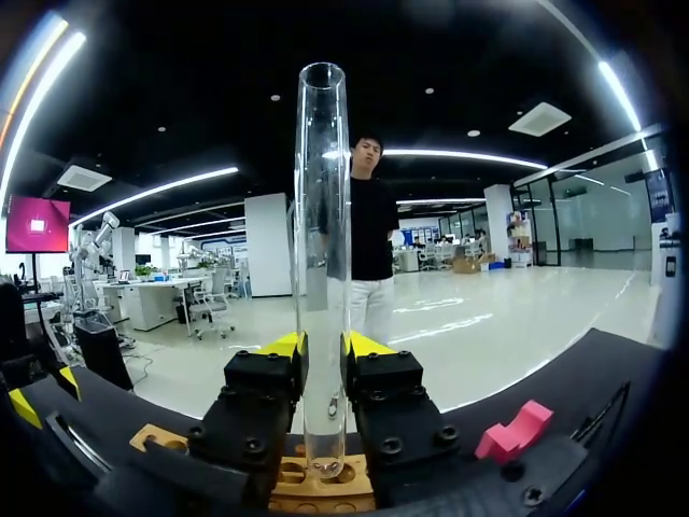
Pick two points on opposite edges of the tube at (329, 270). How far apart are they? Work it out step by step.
True size ≈ 2.1 cm
Endpoints: (295, 270), (350, 270)
Size in the image = 350 − 295 = 55 px
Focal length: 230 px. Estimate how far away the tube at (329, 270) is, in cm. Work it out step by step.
Depth = focal length × true size / size in the image = 230 × 2.1 / 55 = 8.8 cm
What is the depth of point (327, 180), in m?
0.09
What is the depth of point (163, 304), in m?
2.90
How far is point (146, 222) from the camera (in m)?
4.90
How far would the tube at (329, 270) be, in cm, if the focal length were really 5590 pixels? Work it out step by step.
Depth = focal length × true size / size in the image = 5590 × 2.1 / 55 = 213.4 cm
